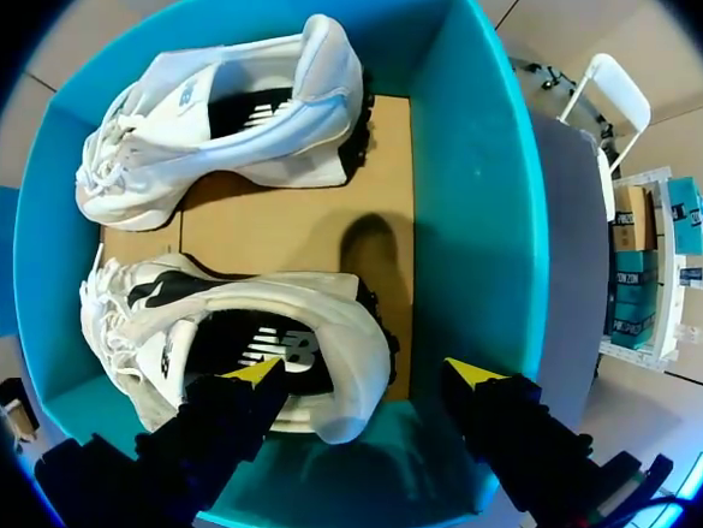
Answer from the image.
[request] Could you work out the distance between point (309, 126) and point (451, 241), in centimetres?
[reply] 9.9 cm.
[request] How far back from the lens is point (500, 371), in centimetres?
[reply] 8.3 cm.
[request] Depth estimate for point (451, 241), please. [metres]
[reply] 0.135 m.
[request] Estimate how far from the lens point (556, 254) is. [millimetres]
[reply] 216 mm.
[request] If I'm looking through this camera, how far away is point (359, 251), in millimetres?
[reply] 200 mm.
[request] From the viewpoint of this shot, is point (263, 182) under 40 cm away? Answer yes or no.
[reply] Yes.
